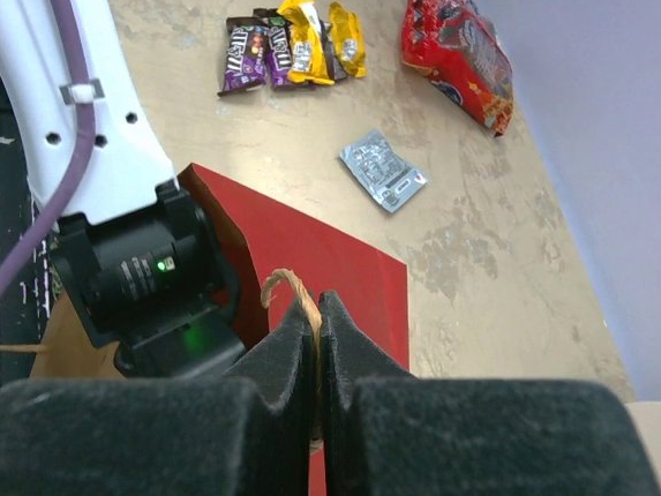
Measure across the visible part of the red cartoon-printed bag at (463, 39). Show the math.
Physical size ≈ 12.1 cm
Edges: (430, 82), (482, 16)
Apparent size = √((482 - 430)² + (82 - 16)²) = 84 px
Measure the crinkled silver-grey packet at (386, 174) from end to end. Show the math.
Physical size ≈ 10.6 cm
Edges: (354, 142), (410, 197)
Apparent size = √((410 - 354)² + (197 - 142)²) = 78 px
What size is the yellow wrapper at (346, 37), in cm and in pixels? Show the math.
Physical size ≈ 11.1 cm
Edges: (340, 4), (355, 77)
Apparent size = √((355 - 340)² + (77 - 4)²) = 75 px
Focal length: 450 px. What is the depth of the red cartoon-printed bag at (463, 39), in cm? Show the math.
Distance from the camera = focal length × physical size / apparent size = 450 × 12.1 / 84 = 64.8 cm
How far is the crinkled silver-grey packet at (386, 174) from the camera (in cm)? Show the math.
Distance from the camera = focal length × physical size / apparent size = 450 × 10.6 / 78 = 61.2 cm
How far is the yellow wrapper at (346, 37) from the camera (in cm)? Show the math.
Distance from the camera = focal length × physical size / apparent size = 450 × 11.1 / 75 = 66.6 cm
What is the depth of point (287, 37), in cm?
59.8
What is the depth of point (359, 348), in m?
0.09
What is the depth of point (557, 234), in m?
0.70
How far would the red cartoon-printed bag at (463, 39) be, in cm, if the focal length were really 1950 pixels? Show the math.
Distance from the camera = focal length × physical size / apparent size = 1950 × 12.1 / 84 = 280.9 cm
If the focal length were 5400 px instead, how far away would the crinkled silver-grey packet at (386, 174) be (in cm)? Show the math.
Distance from the camera = focal length × physical size / apparent size = 5400 × 10.6 / 78 = 733.8 cm
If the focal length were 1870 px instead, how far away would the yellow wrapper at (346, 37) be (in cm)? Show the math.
Distance from the camera = focal length × physical size / apparent size = 1870 × 11.1 / 75 = 276.8 cm
